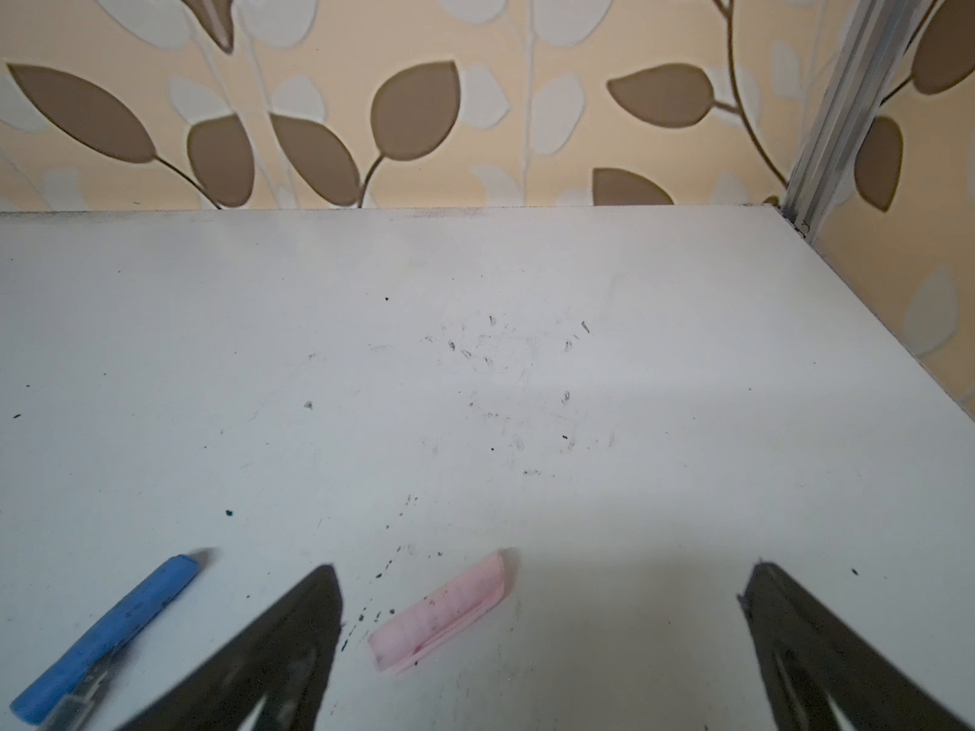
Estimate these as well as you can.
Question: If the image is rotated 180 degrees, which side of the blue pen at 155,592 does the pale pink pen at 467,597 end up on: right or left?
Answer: left

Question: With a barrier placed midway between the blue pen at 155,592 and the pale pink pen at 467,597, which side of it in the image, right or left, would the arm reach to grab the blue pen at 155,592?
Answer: left

